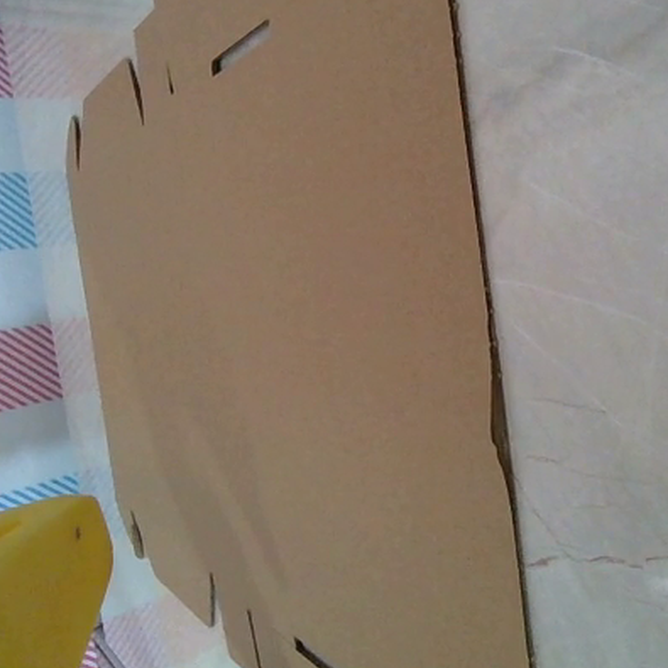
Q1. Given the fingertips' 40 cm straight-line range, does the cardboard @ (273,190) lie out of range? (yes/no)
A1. No

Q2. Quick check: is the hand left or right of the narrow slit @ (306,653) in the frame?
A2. Right

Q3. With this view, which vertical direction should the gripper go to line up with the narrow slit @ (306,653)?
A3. Down

